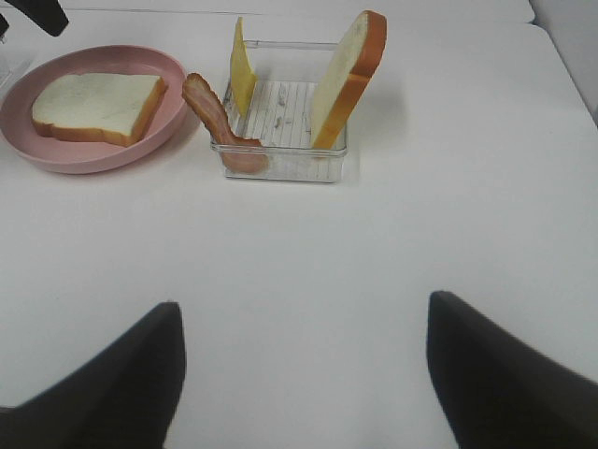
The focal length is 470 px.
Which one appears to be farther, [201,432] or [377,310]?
[377,310]

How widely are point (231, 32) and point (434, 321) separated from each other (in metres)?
0.630

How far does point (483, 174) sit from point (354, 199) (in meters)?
0.139

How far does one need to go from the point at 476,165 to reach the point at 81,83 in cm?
45.4

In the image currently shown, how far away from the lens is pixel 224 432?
33.0cm

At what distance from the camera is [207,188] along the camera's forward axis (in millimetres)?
478

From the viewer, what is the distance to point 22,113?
532 mm

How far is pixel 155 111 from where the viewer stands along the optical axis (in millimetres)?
545

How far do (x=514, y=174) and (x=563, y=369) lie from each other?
0.446m

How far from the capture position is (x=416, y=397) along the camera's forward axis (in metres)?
0.342

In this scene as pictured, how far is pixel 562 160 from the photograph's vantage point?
49.6 centimetres

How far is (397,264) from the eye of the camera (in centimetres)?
41.6

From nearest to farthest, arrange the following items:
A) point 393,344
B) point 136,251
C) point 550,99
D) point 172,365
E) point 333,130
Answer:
point 172,365
point 393,344
point 136,251
point 333,130
point 550,99

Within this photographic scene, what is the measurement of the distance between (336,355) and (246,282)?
100 mm

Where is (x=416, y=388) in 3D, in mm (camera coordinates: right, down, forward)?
(86, 133, 346)

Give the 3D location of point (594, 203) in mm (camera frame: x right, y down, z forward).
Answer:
(286, -4, 457)

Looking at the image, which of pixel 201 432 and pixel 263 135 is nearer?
pixel 201 432

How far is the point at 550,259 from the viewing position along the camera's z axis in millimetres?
417

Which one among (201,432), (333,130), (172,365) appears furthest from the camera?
(333,130)

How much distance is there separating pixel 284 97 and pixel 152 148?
171mm

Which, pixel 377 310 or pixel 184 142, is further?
pixel 184 142

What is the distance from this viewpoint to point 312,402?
341 mm

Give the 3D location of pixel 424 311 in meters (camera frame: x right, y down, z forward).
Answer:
(0.103, 0.085, 0.386)
